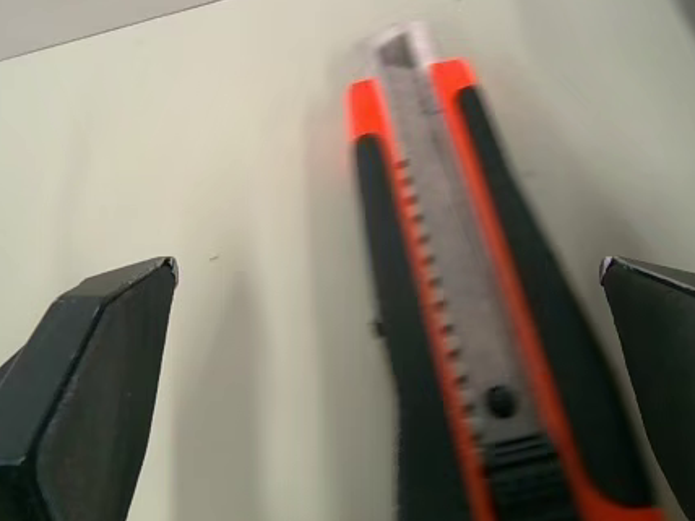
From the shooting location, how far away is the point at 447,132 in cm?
13.5

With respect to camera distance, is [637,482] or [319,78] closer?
[637,482]

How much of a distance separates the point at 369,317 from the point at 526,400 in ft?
0.127

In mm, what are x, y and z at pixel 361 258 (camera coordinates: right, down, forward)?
(3, 0, 137)

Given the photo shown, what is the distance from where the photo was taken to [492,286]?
0.374 feet

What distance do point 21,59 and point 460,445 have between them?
0.186 m

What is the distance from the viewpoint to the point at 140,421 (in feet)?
0.276

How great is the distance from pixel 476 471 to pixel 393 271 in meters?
0.040

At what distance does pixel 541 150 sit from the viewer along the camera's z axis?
141mm

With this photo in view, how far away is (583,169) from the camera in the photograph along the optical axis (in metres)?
0.136

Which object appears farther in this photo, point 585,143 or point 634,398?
point 585,143

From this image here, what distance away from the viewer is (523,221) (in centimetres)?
11.8

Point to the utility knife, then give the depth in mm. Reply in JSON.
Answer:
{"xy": [478, 393], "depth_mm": 104}

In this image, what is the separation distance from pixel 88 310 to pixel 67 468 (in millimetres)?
18

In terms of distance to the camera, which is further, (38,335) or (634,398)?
(634,398)

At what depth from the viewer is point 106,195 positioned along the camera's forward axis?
163 millimetres

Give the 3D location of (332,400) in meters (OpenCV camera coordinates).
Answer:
(-0.003, 0.027, 0.122)

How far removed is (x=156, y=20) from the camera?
0.650 ft
